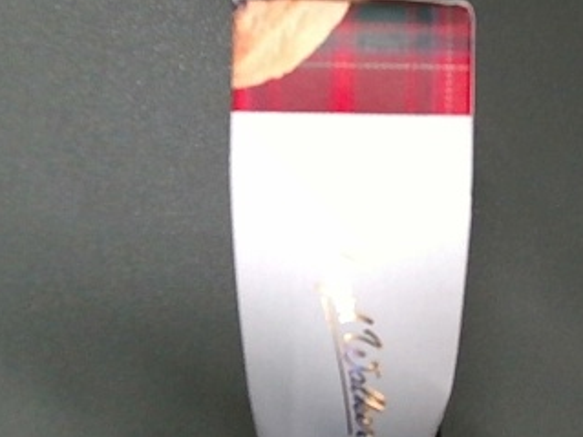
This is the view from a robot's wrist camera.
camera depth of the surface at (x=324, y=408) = 115 mm
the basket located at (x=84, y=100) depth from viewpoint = No basket in view
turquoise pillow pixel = Can't see any turquoise pillow
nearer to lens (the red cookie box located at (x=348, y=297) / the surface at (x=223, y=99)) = The red cookie box located at (x=348, y=297)
